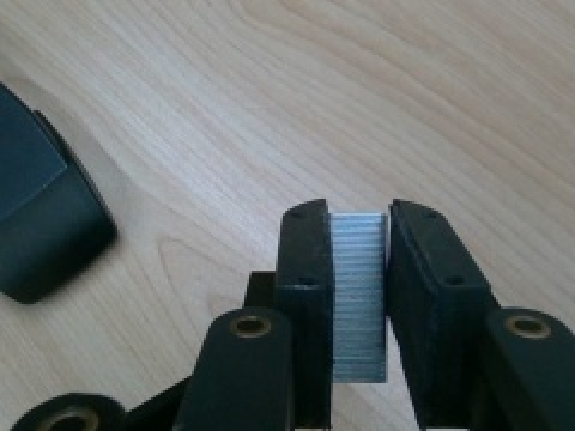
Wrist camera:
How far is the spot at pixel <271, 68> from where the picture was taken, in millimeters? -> 215
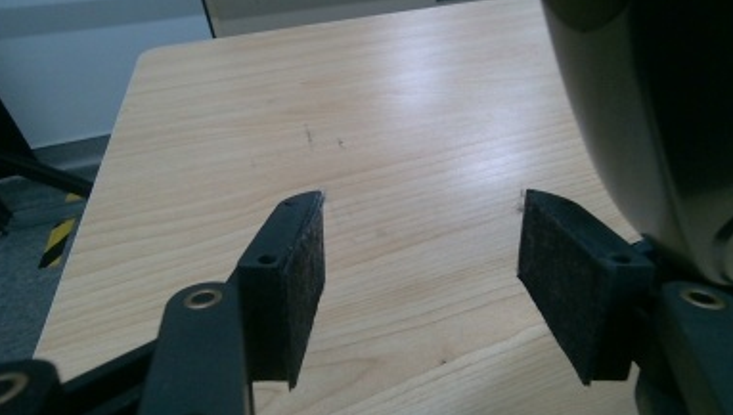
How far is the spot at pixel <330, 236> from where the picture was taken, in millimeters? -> 231
